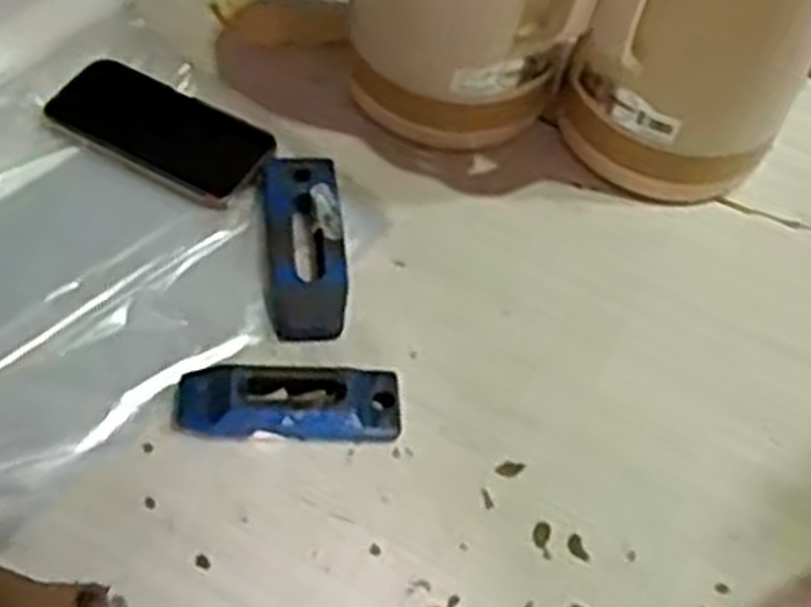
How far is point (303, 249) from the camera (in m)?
0.724
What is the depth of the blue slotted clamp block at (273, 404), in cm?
66.1
